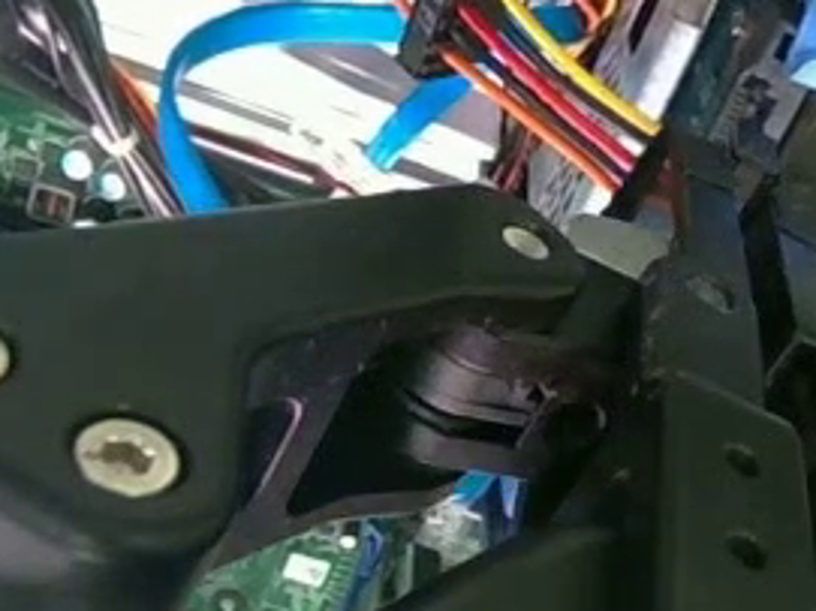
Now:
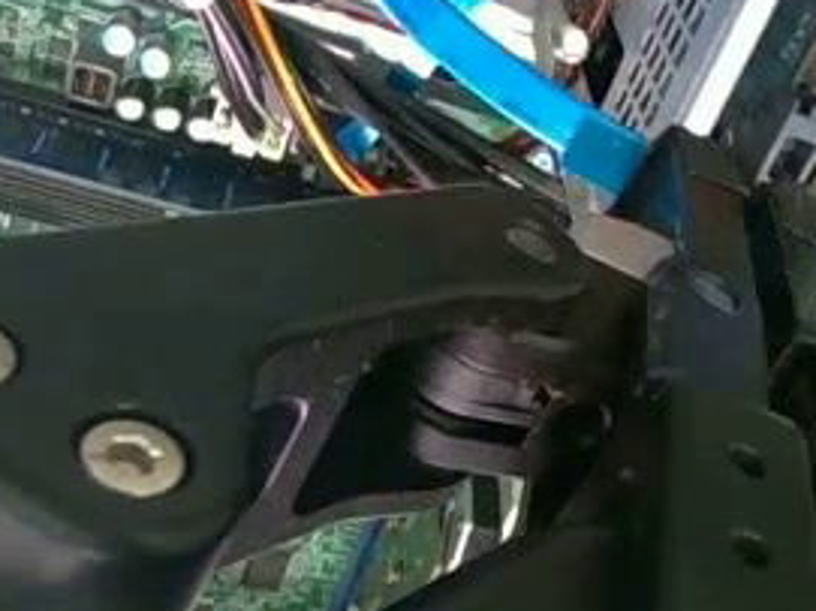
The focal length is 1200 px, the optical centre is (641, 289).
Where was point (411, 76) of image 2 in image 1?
hidden
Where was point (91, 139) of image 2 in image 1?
hidden
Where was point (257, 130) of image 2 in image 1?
hidden
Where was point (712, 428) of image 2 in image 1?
on the gripper
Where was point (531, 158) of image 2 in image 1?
hidden
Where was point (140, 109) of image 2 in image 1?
hidden
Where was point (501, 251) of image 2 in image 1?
on the gripper
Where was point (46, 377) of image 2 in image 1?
on the gripper
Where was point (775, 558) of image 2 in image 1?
on the gripper
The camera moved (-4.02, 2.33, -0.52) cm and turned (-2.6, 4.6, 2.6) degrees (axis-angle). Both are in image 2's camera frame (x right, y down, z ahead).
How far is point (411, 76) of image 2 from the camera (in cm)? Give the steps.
Same point in image 1: hidden, so can't triangulate
Depth ≈ 27.7 cm
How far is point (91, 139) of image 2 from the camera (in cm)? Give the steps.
Same point in image 1: hidden, so can't triangulate
Depth ≈ 30.2 cm
